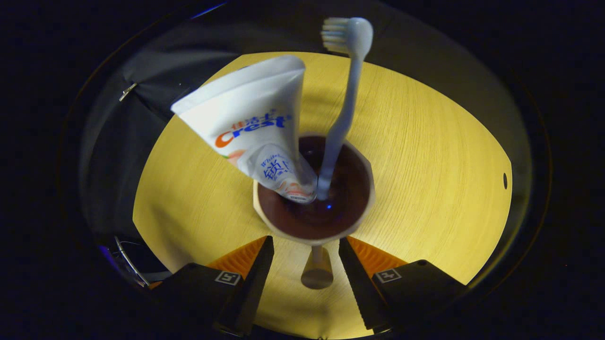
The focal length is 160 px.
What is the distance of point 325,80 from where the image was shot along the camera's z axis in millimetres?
250

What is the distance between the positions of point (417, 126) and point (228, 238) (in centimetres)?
37.8

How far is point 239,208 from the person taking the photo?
0.207 metres

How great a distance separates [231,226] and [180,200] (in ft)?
0.462

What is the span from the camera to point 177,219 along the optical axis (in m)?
0.216

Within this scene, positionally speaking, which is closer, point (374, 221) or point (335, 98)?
point (374, 221)

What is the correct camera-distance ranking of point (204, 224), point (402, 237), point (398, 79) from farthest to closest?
point (398, 79)
point (204, 224)
point (402, 237)

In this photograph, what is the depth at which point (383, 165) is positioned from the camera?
0.632 feet

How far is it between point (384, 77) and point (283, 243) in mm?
410

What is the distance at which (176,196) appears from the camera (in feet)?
0.755

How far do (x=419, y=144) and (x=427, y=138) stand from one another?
30 millimetres

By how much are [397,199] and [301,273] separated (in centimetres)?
17.8

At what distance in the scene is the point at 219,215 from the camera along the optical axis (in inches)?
8.19

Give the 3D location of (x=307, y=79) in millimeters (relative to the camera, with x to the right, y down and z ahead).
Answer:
(9, -224, 259)

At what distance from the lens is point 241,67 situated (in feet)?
1.044

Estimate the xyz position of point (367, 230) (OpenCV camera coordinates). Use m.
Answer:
(0.084, 0.083, 0.174)

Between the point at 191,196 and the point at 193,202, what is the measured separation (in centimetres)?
1.4

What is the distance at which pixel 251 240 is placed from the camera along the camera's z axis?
0.633ft

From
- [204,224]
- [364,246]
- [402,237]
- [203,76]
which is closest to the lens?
[364,246]

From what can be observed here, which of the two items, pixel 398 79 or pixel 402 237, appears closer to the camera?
pixel 402 237

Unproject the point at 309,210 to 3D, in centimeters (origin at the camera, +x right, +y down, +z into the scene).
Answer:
(0.9, 5.2, 18.6)

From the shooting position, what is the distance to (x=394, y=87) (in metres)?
0.226

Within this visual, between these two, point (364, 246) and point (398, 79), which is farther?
point (398, 79)
